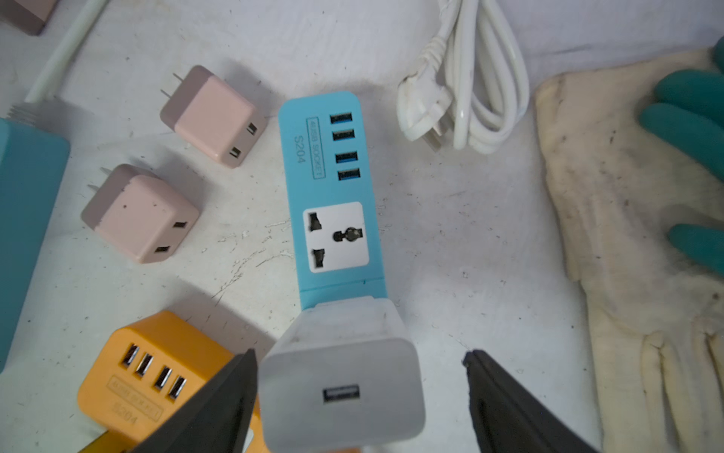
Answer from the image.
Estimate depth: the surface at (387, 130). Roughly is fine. I'd say 18 cm.
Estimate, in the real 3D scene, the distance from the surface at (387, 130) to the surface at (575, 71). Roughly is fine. I get 14 cm.
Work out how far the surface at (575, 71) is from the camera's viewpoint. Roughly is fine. It's roughly 18 cm from the lens.
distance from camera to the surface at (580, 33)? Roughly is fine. That's 18 cm.
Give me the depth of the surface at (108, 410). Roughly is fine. 14 cm from the camera.
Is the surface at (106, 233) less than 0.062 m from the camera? no
